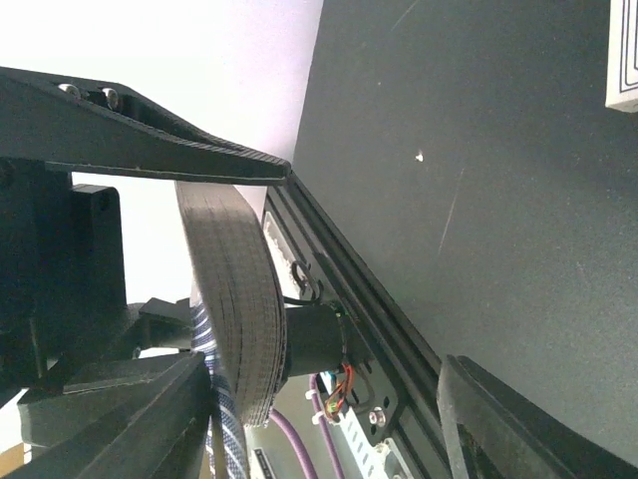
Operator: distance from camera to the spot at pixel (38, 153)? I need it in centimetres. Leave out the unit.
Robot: 9.6
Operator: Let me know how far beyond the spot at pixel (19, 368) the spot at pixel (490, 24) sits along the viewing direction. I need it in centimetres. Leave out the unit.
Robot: 10.4
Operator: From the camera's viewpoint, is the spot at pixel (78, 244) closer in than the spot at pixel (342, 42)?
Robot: yes
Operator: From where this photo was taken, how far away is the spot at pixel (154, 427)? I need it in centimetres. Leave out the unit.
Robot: 6.3
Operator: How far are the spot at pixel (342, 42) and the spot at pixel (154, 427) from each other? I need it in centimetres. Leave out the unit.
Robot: 40.7
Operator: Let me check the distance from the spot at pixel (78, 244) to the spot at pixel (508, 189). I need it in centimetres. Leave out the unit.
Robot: 20.9
